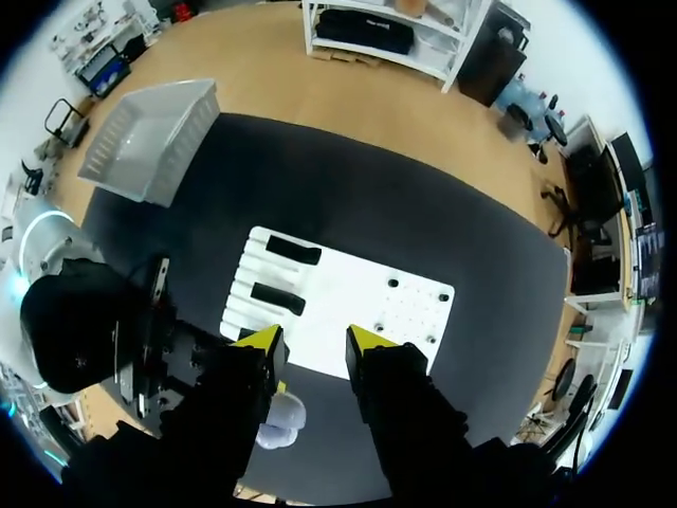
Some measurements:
How much extra distance from the camera does pixel column 241, row 109 have compared with pixel column 205, row 120? (Unit: meters) A rough figure will do. Reply in plain English. -> Relative to pixel column 205, row 120, pixel column 241, row 109 is further back by 0.94 meters.
pixel column 152, row 301 or pixel column 379, row 64 nearer to camera
Reply in plain English. -> Between pixel column 152, row 301 and pixel column 379, row 64, the one more in the foreground is pixel column 152, row 301.
ok so pixel column 299, row 354 and pixel column 421, row 139, which one is further away from the camera in this shot
Reply in plain English. -> Seen from the camera, of pixel column 299, row 354 and pixel column 421, row 139 the further one is pixel column 421, row 139.
how far is pixel column 299, row 354 from pixel column 164, row 294 in real life
(Unit: meters) A rough figure will do. Reply in plain English. -> In the real scene, pixel column 164, row 294 and pixel column 299, row 354 are separated by 0.20 meters, point to point.
Length of the straight line joining pixel column 152, row 301 and pixel column 421, row 139? (Unit: meters) A rough figure will do. Reply in plain English. -> The straight-line distance between pixel column 152, row 301 and pixel column 421, row 139 is 1.49 meters.
Need depth of pixel column 164, row 294 from the camera. (Unit: meters) A rough figure will do. Reply in plain English. -> From the lens, pixel column 164, row 294 is about 0.12 meters away.
